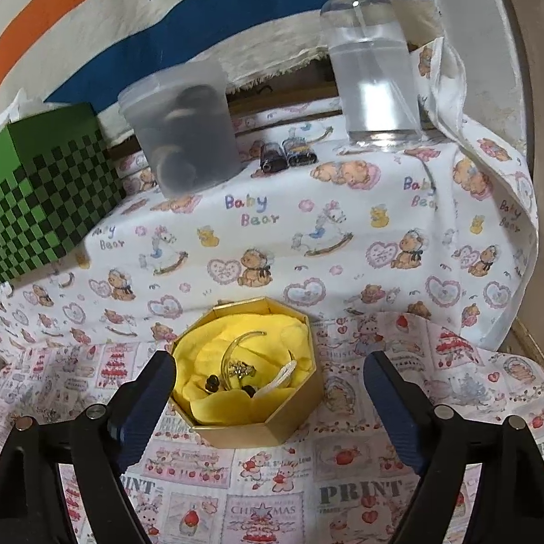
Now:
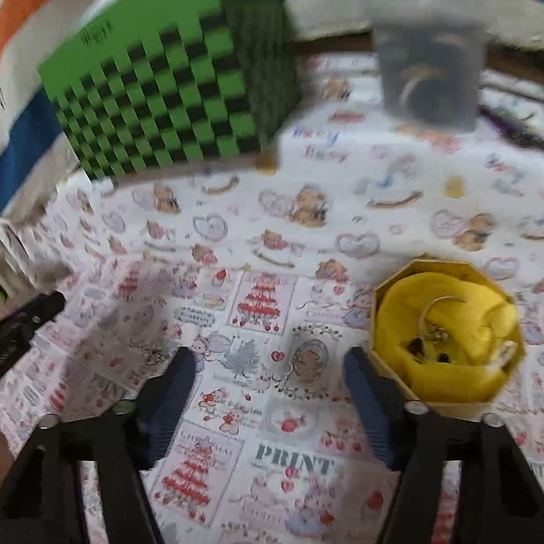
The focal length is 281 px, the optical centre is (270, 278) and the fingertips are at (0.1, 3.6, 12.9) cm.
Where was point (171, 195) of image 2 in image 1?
[44, 292]
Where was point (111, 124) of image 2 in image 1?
out of view
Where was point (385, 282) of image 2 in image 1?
[181, 336]
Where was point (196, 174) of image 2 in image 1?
[51, 275]
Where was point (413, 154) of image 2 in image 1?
[161, 225]
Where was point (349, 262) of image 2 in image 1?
[169, 322]
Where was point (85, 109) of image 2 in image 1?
out of view
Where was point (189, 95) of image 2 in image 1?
[22, 223]
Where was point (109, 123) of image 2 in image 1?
out of view
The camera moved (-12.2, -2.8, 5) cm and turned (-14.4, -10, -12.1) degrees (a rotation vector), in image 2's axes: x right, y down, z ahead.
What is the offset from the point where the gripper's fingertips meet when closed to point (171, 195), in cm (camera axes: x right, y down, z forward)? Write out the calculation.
In image 1: (44, 292)
Lens distortion: too large to triangulate
Depth by eye ≈ 23.4 cm
Right of the camera ≈ -8.9 cm
Down from the camera ≈ -7.4 cm
From the fingertips = (right, down, depth) - fingertips = (-8.9, -7.4, 23.4) - (0.1, 3.6, 12.9) = (-9.0, -11.0, 10.5) cm
Would the fingertips close on that exact spot? no
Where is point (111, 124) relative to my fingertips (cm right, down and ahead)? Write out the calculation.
In image 1: out of view, so can't triangulate
Depth by eye ≈ 16.0 cm
Right of the camera ≈ -11.7 cm
Down from the camera ≈ -11.3 cm
From the fingertips = (right, down, depth) - fingertips = (-11.7, -11.3, 16.0) - (0.1, 3.6, 12.9) = (-11.8, -14.9, 3.1) cm
Would the fingertips close on that exact spot? no
